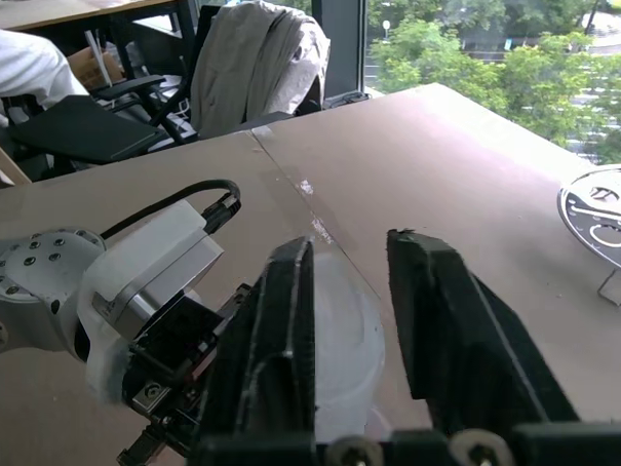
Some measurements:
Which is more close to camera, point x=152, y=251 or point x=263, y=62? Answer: point x=152, y=251
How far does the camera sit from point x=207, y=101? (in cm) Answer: 113.9 centimeters
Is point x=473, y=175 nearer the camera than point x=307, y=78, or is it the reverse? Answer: point x=473, y=175
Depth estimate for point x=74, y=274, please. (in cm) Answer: 21.3 centimeters
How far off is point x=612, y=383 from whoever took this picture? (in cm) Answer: 33.3 centimeters
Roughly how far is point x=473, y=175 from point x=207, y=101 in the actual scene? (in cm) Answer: 81.4 centimeters
